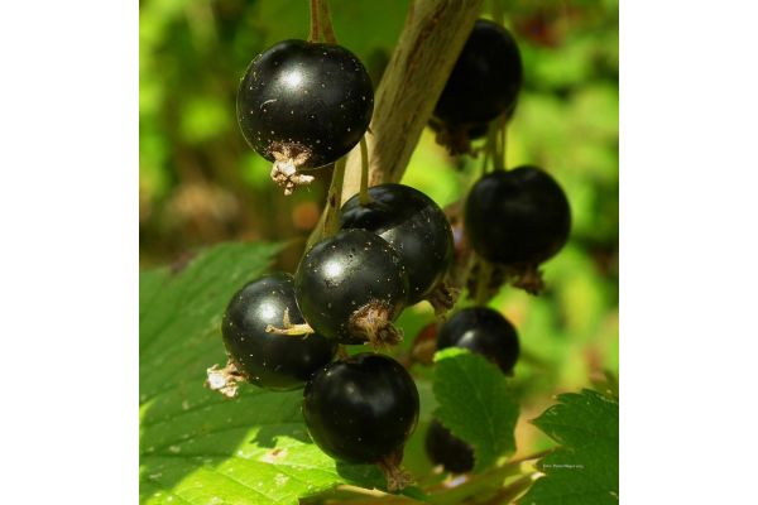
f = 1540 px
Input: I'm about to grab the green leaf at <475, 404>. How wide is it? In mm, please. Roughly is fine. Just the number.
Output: 8
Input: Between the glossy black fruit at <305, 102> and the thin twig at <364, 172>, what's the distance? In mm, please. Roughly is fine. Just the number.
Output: 10
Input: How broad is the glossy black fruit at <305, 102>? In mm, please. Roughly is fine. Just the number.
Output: 11
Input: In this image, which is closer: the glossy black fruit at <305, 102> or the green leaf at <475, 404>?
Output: glossy black fruit
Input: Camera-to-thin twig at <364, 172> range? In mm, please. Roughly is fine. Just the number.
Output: 127
